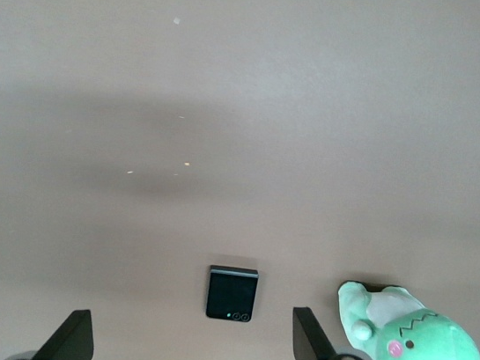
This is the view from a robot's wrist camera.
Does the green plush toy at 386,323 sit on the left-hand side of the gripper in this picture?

No

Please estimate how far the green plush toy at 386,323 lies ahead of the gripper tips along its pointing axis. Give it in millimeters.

Approx. 222 mm

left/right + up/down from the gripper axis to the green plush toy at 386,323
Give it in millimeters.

215 mm to the right, 124 mm down

